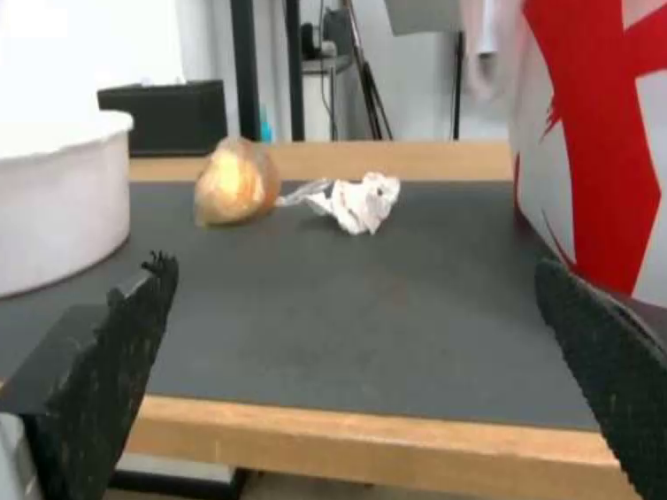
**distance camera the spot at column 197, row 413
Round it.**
25 centimetres.

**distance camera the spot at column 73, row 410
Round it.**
7 centimetres.

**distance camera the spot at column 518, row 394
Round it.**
25 centimetres.

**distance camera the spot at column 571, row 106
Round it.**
27 centimetres.

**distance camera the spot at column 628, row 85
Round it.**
22 centimetres.

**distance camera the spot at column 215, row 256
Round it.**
42 centimetres.

